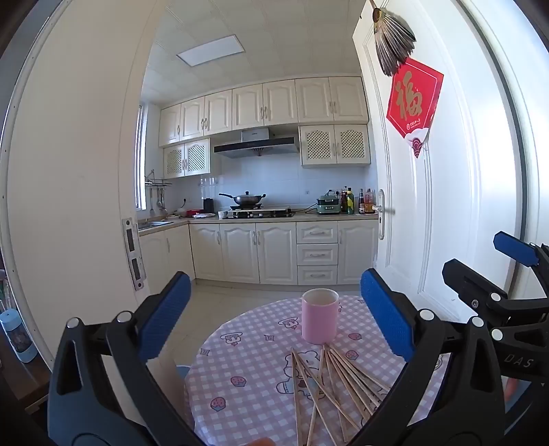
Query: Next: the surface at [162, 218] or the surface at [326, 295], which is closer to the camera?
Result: The surface at [326, 295].
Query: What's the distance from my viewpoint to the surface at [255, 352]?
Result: 1.2 ft.
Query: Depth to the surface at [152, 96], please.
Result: 6.6 ft.
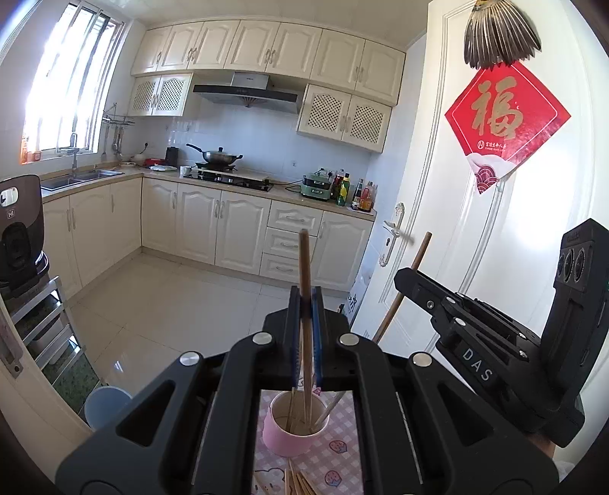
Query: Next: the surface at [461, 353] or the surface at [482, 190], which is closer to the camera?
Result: The surface at [461, 353].
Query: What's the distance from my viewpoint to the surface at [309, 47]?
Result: 4.8 ft.
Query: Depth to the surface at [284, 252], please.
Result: 6.1 ft.
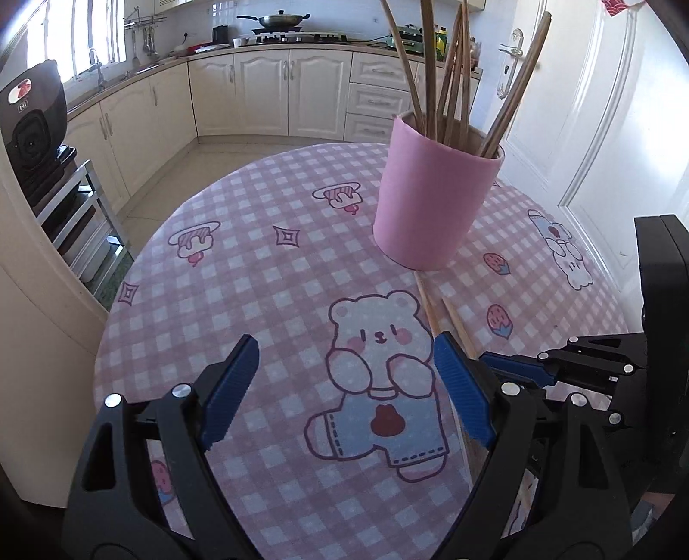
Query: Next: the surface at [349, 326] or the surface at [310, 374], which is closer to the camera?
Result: The surface at [310, 374].
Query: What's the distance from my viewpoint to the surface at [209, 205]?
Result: 0.8 ft.
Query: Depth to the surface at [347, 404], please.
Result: 0.5 ft.
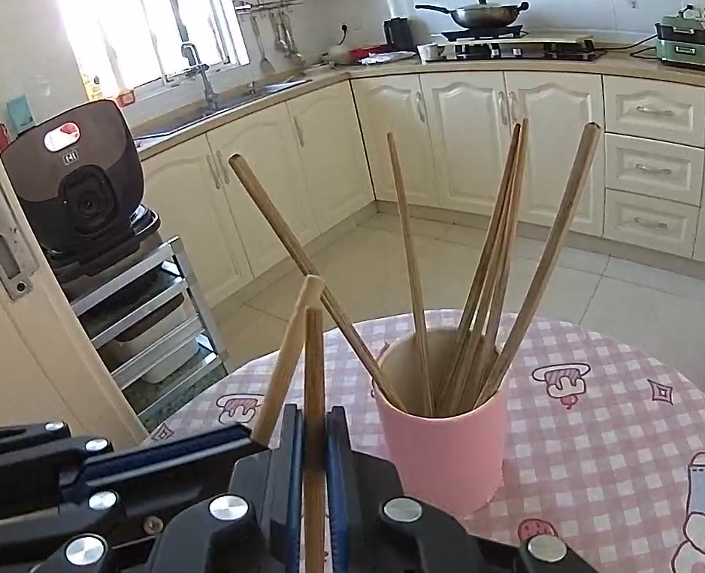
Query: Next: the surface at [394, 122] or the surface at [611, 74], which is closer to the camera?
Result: The surface at [611, 74].
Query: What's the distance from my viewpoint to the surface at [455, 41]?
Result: 6.0 ft.
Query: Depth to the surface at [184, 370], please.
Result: 3.5 ft.
